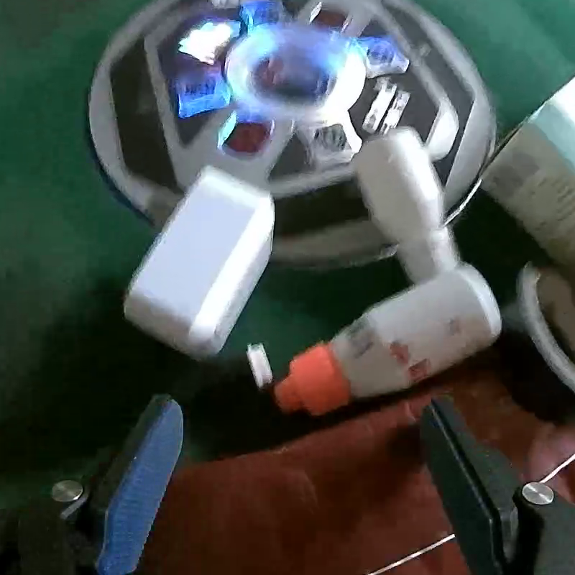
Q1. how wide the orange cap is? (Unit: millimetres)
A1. 23

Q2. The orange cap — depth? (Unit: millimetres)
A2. 132

